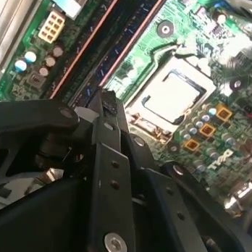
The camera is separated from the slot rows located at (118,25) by 19.1 centimeters.
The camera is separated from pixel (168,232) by 7.6 centimeters.
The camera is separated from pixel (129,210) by 7.6 centimeters.
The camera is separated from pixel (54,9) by 17.3 centimeters.
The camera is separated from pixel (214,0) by 19.6 centimeters.
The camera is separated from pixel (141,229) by 8.2 centimeters.
